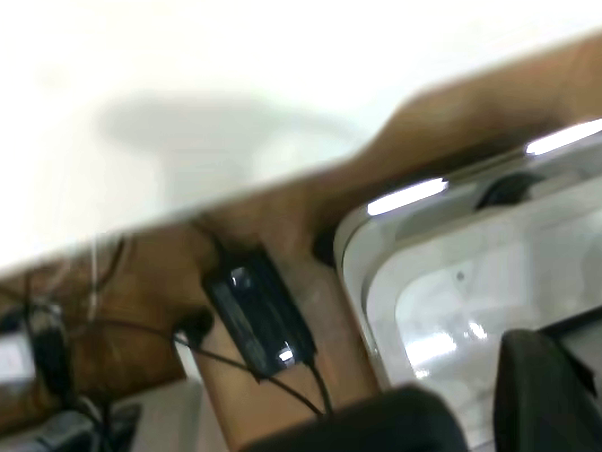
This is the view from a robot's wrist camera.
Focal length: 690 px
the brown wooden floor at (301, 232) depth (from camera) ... 42.9 in
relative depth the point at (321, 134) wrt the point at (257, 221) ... -25.6 in
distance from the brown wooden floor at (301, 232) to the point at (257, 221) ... 2.7 in
